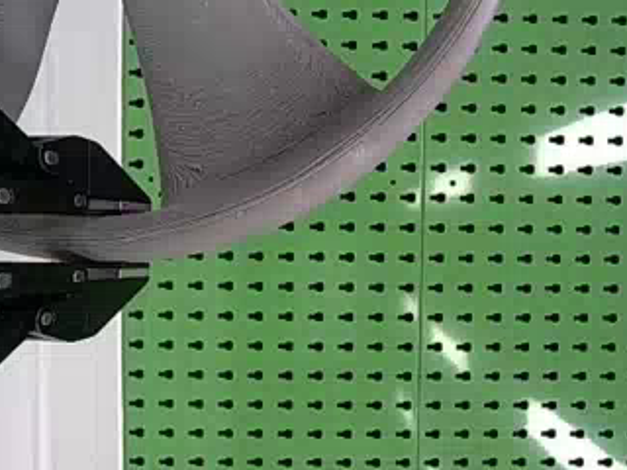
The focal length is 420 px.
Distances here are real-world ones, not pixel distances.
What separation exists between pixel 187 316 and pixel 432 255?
419mm

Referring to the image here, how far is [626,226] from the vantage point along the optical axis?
697 mm

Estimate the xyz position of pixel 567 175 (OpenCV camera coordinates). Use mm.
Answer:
(424, -100, 696)

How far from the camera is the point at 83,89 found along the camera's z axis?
595mm

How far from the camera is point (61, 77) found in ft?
1.813

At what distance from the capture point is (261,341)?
0.704 m

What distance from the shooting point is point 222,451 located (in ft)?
2.316

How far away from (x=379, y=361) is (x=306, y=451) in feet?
0.641

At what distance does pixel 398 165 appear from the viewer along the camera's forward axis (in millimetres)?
698

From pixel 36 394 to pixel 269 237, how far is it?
14.79 inches

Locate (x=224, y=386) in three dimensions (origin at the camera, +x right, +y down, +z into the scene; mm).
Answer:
(-149, 254, 705)

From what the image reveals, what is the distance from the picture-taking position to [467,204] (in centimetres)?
69.8

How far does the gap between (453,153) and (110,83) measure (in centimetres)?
56.2

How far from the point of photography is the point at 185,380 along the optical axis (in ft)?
2.311

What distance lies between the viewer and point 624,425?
0.701 m

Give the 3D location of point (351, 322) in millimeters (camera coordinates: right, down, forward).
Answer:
(64, 145, 702)

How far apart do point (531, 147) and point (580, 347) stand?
349 millimetres

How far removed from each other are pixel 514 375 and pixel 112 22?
34.44 inches
